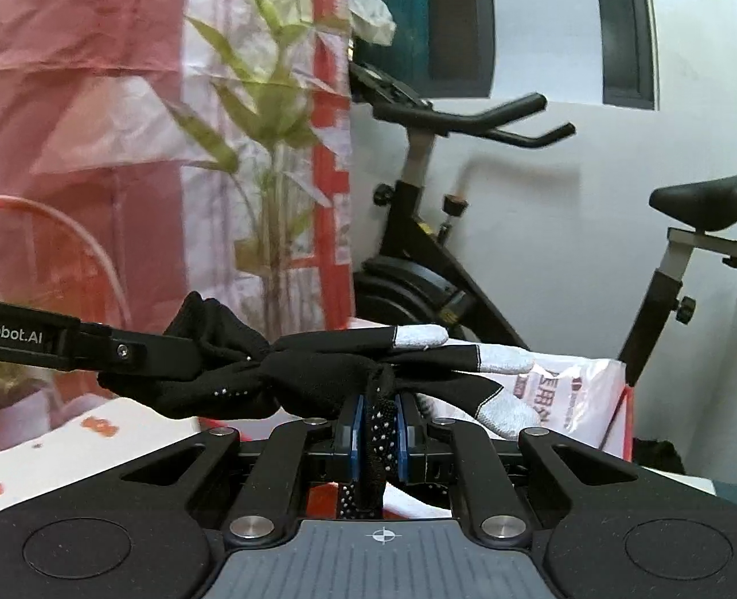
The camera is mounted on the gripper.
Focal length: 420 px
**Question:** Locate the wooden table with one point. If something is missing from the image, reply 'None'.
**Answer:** None

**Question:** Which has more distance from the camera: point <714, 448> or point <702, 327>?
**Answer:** point <702, 327>

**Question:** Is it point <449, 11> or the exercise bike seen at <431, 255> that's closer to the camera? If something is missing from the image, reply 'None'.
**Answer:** exercise bike seen at <431, 255>

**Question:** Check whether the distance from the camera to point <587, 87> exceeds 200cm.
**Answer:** No

